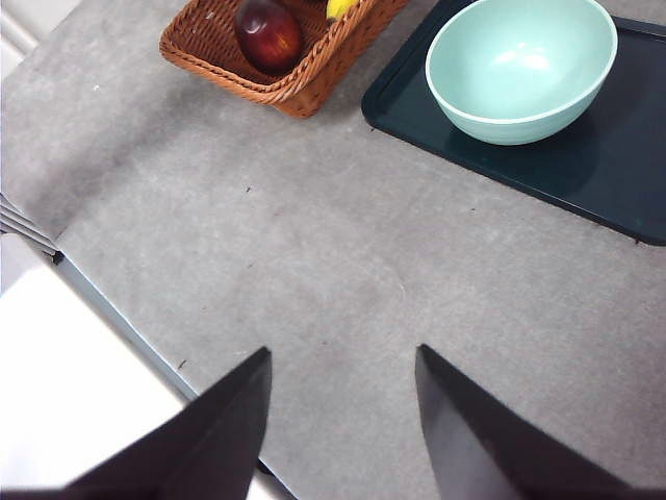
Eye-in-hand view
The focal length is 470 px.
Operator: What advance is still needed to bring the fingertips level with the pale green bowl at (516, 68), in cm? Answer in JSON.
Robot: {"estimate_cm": 29.4}
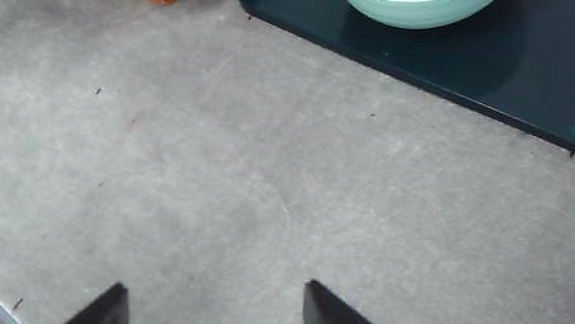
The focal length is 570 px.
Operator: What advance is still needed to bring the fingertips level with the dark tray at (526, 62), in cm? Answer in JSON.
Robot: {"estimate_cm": 21.3}
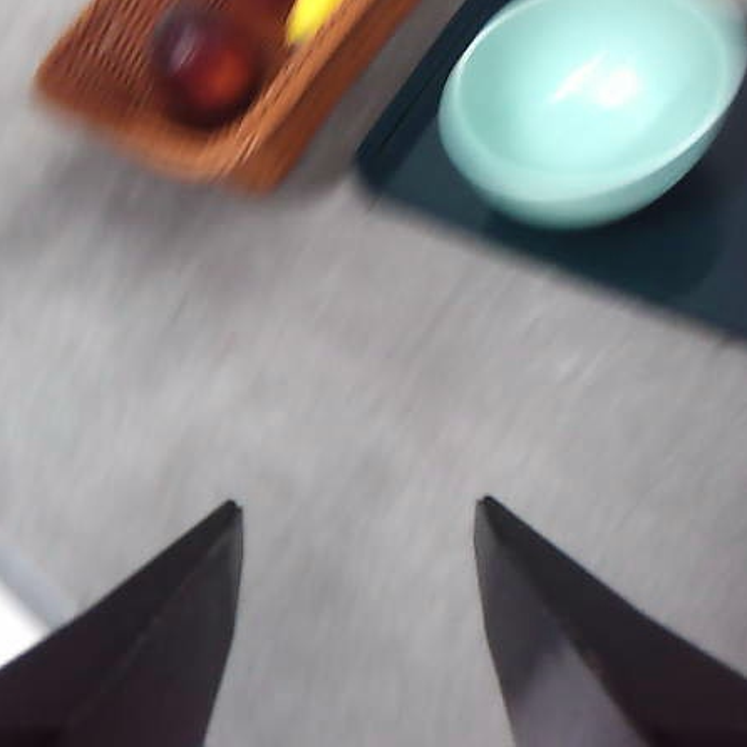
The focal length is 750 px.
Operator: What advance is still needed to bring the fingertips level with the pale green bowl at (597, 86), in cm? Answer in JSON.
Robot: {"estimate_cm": 29.9}
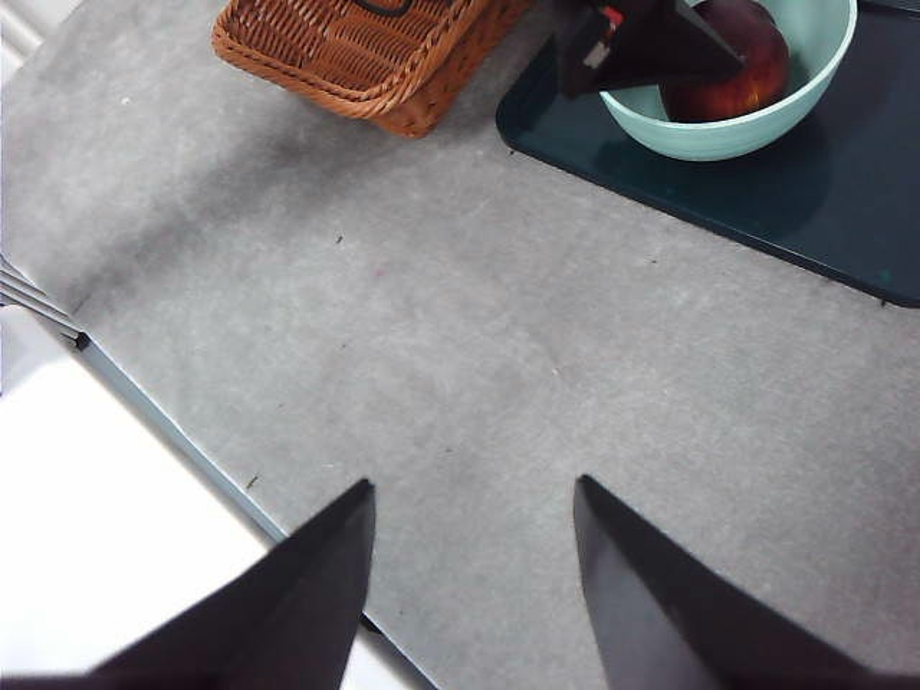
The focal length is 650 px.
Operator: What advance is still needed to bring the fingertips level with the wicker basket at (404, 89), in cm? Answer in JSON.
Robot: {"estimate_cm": 28.6}
